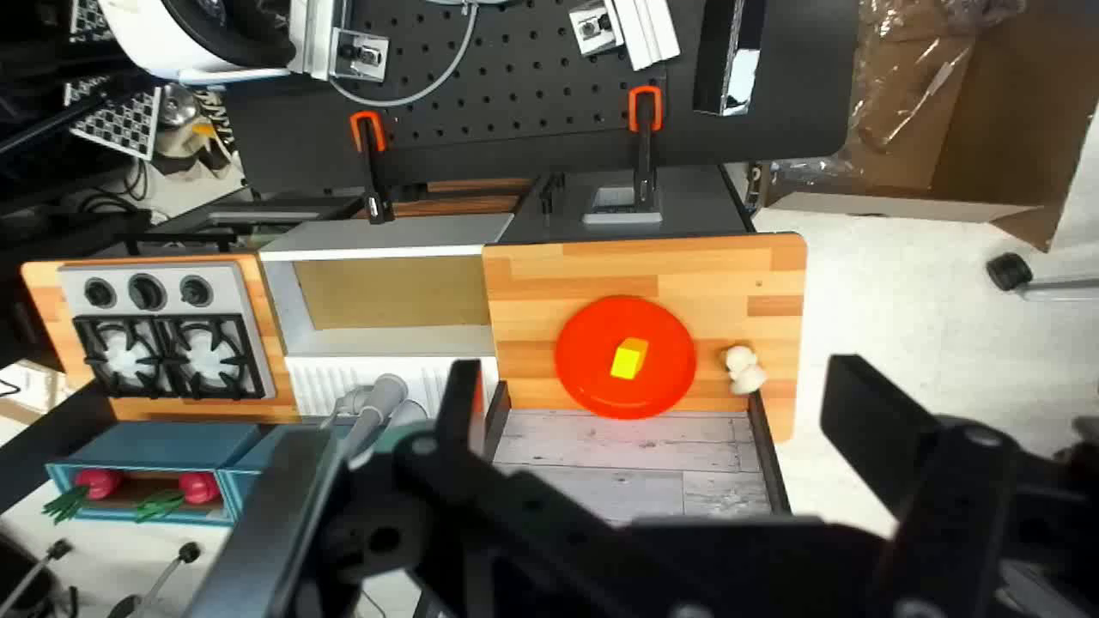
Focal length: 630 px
Operator: Planning a pinch grasp on the red plate located at column 588, row 356: how wide is it?
Robot: Roughly 7.4 inches.
Operator: How far is the yellow block located at column 629, row 357 from me, looking through this camera?
Robot: Roughly 32.1 inches.
